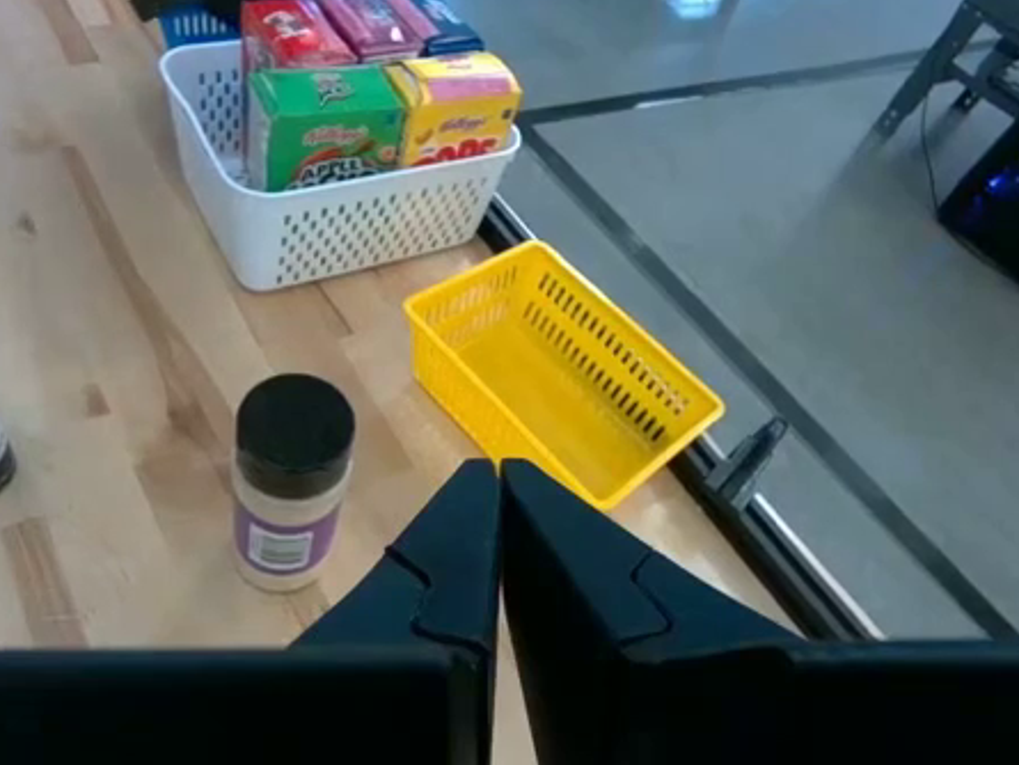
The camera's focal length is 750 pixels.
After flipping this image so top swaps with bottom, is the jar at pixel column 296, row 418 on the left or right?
left
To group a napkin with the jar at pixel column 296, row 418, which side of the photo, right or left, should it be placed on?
left
